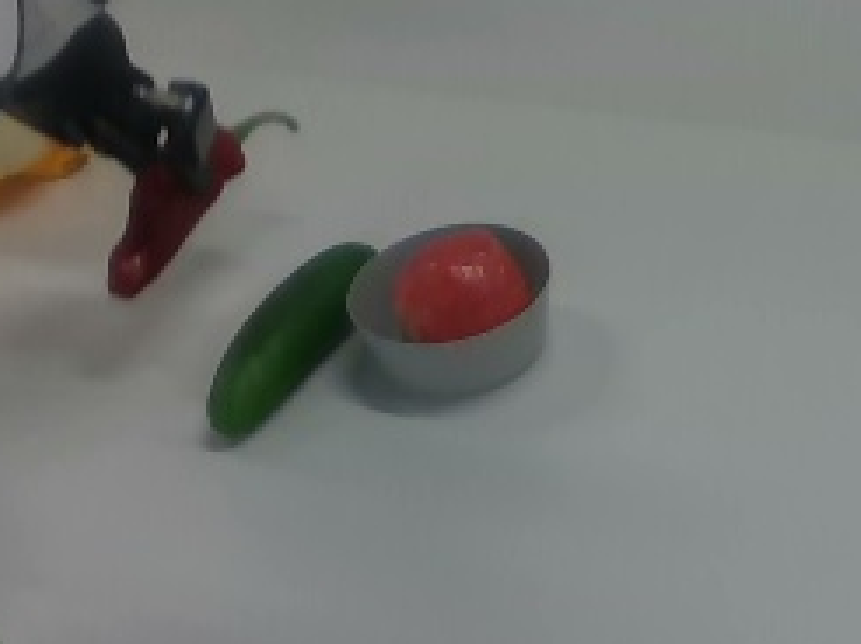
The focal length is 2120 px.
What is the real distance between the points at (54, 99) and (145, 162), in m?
0.15
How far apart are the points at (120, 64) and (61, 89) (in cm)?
4.0
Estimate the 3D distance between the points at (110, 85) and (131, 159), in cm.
11.9
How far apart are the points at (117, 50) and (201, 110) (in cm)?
6.0
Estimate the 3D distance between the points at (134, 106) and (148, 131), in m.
0.04
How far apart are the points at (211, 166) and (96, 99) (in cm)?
12.3
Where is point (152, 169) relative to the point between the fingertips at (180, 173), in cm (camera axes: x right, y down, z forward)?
-1.8, -0.2, 0.4
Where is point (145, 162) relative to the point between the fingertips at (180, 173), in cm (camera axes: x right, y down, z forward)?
-2.1, -0.6, -0.3
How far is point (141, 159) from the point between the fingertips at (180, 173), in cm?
2.4
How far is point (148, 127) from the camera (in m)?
1.22
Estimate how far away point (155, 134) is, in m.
1.22
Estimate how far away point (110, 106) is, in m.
1.19
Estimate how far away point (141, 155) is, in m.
1.28
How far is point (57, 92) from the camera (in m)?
1.14
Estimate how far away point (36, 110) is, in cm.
115.0
